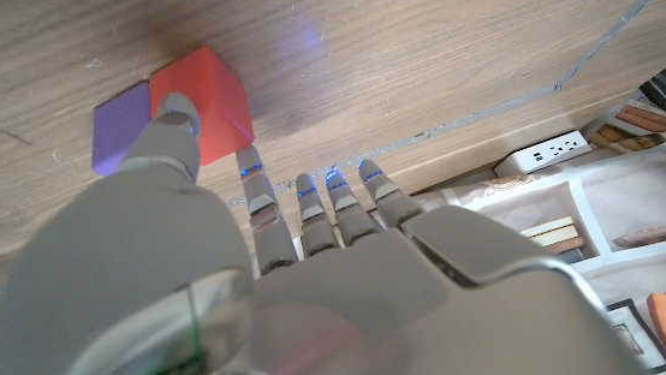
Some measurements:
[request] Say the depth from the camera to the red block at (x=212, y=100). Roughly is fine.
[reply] 13cm
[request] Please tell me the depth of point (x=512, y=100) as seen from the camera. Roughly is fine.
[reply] 34cm
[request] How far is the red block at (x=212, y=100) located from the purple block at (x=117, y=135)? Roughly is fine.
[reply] 5cm
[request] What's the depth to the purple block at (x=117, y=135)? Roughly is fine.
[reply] 13cm
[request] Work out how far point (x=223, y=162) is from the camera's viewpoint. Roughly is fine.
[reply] 24cm
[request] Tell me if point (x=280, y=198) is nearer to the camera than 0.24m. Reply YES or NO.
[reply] NO
